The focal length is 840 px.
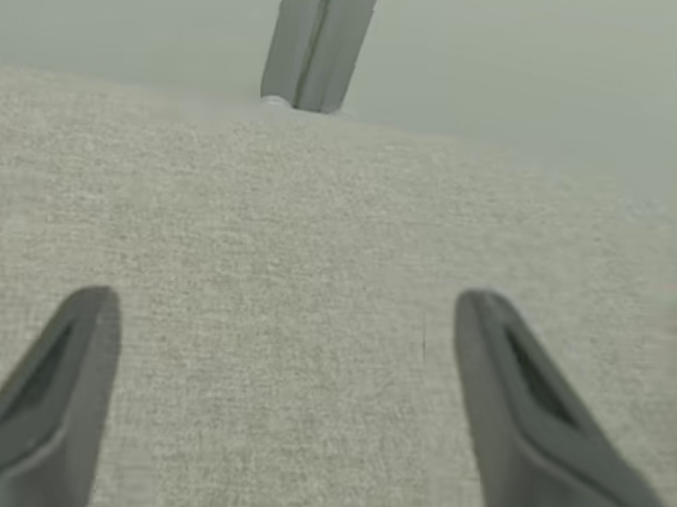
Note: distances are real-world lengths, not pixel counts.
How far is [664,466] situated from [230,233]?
0.151 m

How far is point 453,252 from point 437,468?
0.108m

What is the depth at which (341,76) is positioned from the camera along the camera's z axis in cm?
70.7

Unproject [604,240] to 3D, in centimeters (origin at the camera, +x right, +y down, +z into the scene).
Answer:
(11.0, -0.5, 35.4)

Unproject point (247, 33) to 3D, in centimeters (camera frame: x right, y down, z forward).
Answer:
(-7.1, -17.5, 66.3)

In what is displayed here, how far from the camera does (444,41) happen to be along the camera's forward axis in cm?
70.9

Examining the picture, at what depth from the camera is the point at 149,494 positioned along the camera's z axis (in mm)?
188

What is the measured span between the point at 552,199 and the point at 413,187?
68mm

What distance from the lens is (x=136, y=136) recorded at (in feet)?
1.055

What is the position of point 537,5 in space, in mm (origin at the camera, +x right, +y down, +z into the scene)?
(165, -205, 711)

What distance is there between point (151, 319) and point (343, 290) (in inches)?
2.62

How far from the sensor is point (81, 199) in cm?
27.5

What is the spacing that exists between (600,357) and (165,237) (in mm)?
148

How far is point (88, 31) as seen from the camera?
0.630m

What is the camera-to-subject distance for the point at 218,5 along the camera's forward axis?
2.115 feet

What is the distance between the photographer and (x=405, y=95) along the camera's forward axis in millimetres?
730

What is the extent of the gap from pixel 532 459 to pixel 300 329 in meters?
0.172

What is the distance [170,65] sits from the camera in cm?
66.2
